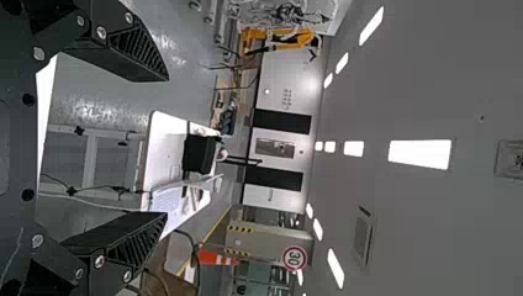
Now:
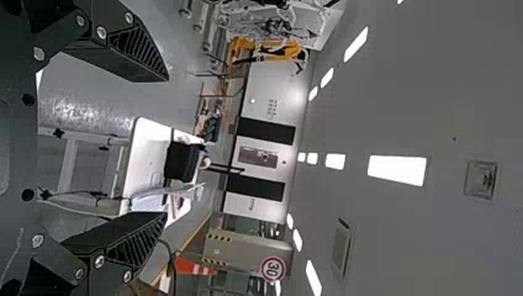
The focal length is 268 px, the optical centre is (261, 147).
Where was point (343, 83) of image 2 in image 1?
[358, 68]
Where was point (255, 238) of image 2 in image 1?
[275, 228]
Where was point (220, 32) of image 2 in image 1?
[230, 23]
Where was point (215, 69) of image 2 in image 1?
[227, 61]
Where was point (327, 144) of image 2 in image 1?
[344, 132]
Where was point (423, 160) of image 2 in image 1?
[448, 143]
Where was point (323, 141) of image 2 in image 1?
[340, 129]
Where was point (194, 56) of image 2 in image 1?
[206, 49]
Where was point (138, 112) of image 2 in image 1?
[155, 108]
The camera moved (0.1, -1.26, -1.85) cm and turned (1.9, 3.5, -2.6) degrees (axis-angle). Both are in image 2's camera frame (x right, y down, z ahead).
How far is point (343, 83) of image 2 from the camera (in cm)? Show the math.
Match in image 1: (358, 68)
Lens distortion: small
With the camera's turn undone = (358, 68) rotated by (-1.9, -3.5, 2.6) degrees = (342, 83)
Parallax in x = 342 - 343 = -1 px, too small to triangulate
Depth by eye: about 595.1 cm
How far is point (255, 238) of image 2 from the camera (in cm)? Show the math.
Match in image 1: (275, 228)
Lens distortion: small
With the camera's turn undone = (275, 228) rotated by (-1.9, -3.5, 2.6) degrees = (255, 238)
Parallax in x = 255 - 255 = 0 px, too small to triangulate
Depth by eye: about 825.0 cm
